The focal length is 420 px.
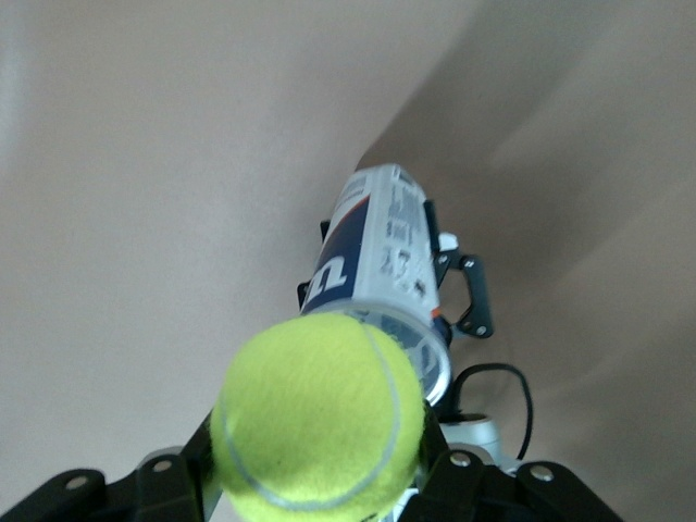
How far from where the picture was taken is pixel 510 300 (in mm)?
424

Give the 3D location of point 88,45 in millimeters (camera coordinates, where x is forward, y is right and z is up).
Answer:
(330, -207, 172)

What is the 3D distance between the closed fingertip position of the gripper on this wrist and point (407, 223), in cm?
11.7

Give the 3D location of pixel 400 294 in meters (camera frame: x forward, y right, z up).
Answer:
(0.182, 0.022, -0.014)

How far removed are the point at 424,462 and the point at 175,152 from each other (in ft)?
1.13

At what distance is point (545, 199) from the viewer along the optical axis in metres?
0.36

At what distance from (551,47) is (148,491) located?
1.120 feet

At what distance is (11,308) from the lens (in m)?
0.52

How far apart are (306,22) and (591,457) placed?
60.1 cm

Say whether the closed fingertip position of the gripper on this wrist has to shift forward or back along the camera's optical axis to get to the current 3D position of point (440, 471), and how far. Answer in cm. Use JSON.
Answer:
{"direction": "back", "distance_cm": 5.7}

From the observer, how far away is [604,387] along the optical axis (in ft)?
1.56

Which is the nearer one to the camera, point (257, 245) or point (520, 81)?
point (520, 81)

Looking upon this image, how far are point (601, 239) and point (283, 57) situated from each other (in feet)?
1.03

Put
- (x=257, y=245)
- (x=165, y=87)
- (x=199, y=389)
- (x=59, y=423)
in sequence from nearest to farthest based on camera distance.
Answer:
(x=165, y=87)
(x=257, y=245)
(x=199, y=389)
(x=59, y=423)

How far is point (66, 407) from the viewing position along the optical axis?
618 millimetres

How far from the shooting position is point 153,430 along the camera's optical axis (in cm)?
63.0

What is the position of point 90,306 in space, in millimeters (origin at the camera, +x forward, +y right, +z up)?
(499, -311, -52)

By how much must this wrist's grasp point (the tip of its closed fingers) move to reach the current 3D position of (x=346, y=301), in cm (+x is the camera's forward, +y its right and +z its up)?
(1.1, 0.9, 4.4)

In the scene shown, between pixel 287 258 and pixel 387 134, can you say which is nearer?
pixel 387 134

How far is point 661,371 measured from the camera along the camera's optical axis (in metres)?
0.45

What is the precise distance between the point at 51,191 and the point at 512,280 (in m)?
0.46

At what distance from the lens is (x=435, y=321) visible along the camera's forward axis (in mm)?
184

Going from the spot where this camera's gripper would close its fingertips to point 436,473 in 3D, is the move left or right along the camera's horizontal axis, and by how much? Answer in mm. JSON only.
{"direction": "right", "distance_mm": 33}

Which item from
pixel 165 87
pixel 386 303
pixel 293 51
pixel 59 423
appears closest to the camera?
pixel 386 303

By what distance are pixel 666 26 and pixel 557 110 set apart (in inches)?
3.06

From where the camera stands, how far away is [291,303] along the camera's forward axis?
0.46 meters

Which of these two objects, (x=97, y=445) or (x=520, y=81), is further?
(x=97, y=445)
